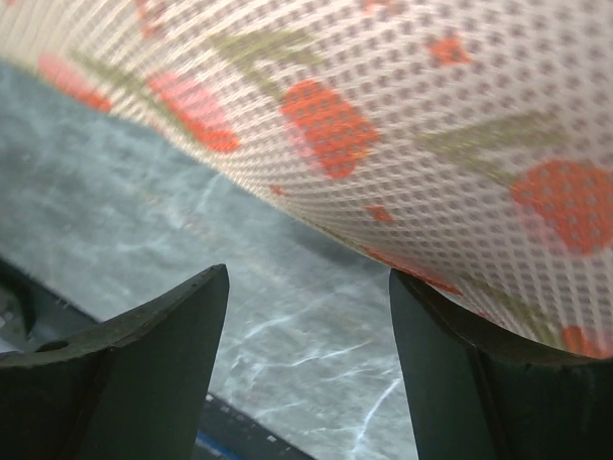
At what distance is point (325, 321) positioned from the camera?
191 mm

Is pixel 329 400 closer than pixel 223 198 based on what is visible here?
No

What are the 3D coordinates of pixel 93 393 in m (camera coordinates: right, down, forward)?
(-0.035, 0.027, 0.066)

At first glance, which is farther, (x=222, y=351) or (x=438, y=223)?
(x=222, y=351)

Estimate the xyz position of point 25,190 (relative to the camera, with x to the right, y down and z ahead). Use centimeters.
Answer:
(-16.5, -2.3, 23.6)

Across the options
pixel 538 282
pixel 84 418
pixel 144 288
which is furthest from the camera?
pixel 144 288

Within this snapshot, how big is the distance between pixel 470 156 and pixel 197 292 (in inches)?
3.32

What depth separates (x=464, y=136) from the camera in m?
0.097

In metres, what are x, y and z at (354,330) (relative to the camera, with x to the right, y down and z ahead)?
(0.023, 0.047, 0.186)

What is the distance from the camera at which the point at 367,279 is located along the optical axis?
0.166 m

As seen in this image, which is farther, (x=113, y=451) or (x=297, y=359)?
(x=297, y=359)

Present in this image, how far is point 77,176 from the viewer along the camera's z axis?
0.209 m

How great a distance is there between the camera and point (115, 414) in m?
0.072

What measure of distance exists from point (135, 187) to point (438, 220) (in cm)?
14.7

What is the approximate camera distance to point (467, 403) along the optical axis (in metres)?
0.069

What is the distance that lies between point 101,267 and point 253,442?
0.165 meters

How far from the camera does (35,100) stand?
7.49 inches

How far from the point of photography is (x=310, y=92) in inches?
4.12

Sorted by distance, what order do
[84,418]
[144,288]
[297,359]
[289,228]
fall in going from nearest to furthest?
[84,418] → [289,228] → [297,359] → [144,288]

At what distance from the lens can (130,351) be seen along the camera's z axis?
3.06 inches

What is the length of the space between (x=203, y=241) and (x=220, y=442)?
20.1 cm

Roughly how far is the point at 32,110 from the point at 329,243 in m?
0.160

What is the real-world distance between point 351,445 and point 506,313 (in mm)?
161
